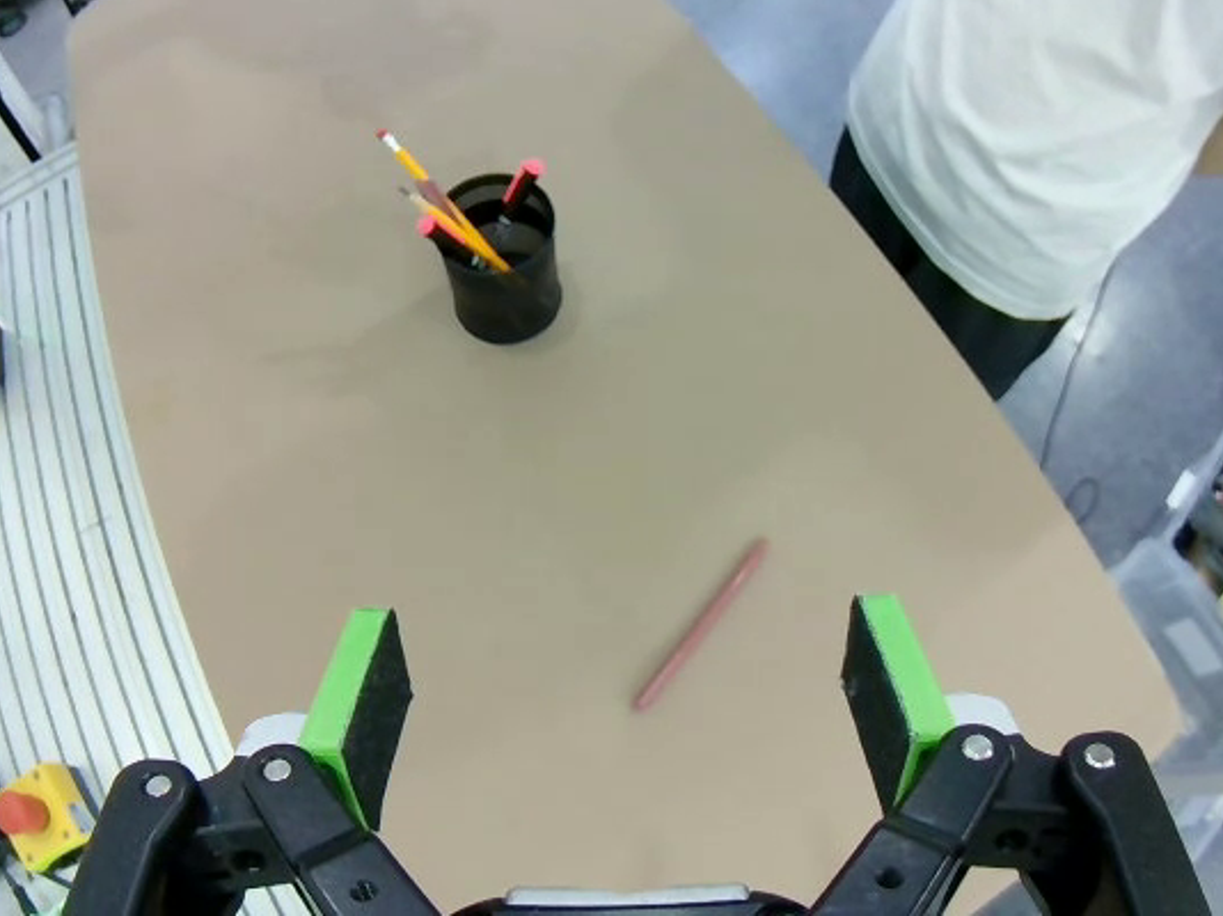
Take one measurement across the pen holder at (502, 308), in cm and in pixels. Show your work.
Real size ≈ 12.0 cm
Edges: (492, 174), (506, 341)
Apparent size = √((506 − 492)² + (341 − 174)²) = 168 px
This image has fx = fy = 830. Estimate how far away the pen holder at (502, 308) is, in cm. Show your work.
Depth = focal length × real size ÷ apparent size = 830 × 12.0 ÷ 168 = 59.3 cm
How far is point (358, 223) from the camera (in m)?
0.655
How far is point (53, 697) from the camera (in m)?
0.607
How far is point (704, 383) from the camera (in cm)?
59.8
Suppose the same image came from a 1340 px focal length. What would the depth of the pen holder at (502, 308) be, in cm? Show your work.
Depth = focal length × real size ÷ apparent size = 1340 × 12.0 ÷ 168 = 95.7 cm
